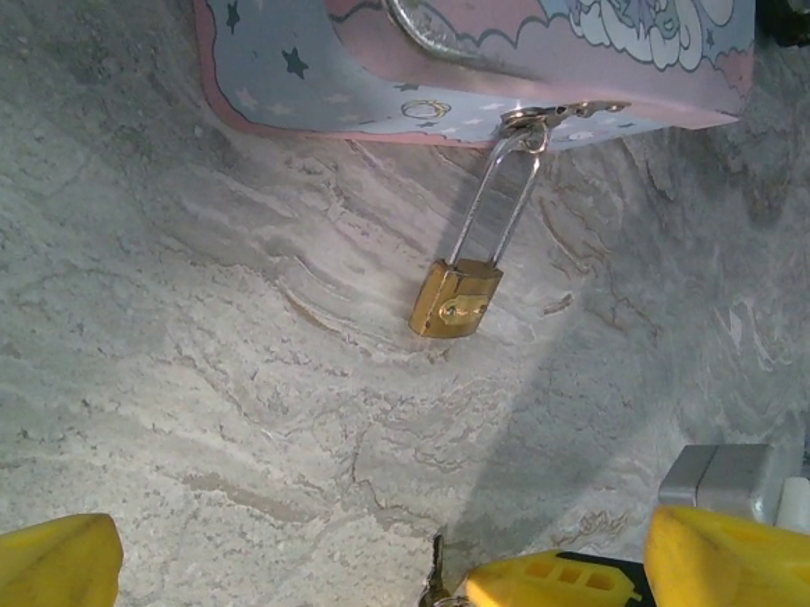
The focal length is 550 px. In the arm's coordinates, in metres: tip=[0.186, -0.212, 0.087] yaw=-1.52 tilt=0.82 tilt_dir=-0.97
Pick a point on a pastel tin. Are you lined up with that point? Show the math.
Pastel tin: pixel (297, 84)
Going straight down, the gripper lands at: (191, 450)
Offset right in the picture ≈ 0.009 m
Offset up in the picture ≈ 0.088 m
Picture right, in the arm's axes = (cos(yaw), sin(yaw)) = (cos(-1.52), sin(-1.52)) = (0.051, -0.999)
Picture up, in the arm's axes = (-sin(yaw), cos(yaw)) = (0.999, 0.051)
Move = offset right × picture right + offset up × picture up = 0.009 × (0.051, -0.999) + 0.088 × (0.999, 0.051) = (0.088, -0.005) m
Goal = tip + move = (0.186, -0.212) + (0.088, -0.005) = (0.274, -0.217) m
Distance to move = √(0.088² + (-0.005)²) = 0.088 m
Lined up (within 0.02 m)? 0.088 ≥ 0.02, so no
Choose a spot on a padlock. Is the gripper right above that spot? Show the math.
Padlock: pixel (455, 295)
Going straight down, the gripper lands at: (191, 450)
Offset right in the picture ≈ 0.083 m
Offset up in the picture ≈ 0.041 m
Picture right, in the arm's axes = (cos(yaw), sin(yaw)) = (cos(-1.52), sin(-1.52)) = (0.051, -0.999)
Picture up, in the arm's axes = (-sin(yaw), cos(yaw)) = (0.999, 0.051)
Move = offset right × picture right + offset up × picture up = 0.083 × (0.051, -0.999) + 0.041 × (0.999, 0.051) = (0.045, -0.081) m
Goal = tip + move = (0.186, -0.212) + (0.045, -0.081) = (0.231, -0.293) m
Distance to move = √(0.045² + (-0.081)²) = 0.093 m
Lined up (within 0.02 m)? 0.093 ≥ 0.02, so no
